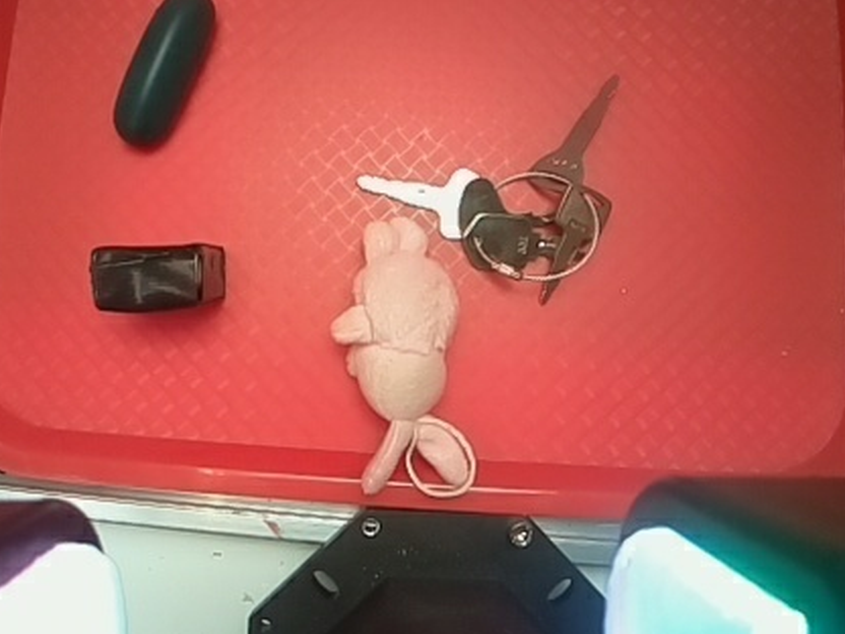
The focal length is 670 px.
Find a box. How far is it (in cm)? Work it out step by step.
Location: (157, 281)
Edge pixels: (156, 247), (158, 312)
Span in the image = √((158 − 156)² + (312 − 247)²) = 65 px
True span ≈ 2.6 cm
Distance from the camera = focal length × true span / span in the image = 670 × 2.6 / 65 = 26.8 cm
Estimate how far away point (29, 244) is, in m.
0.302
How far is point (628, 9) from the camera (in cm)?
30.3
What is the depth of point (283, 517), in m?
0.290
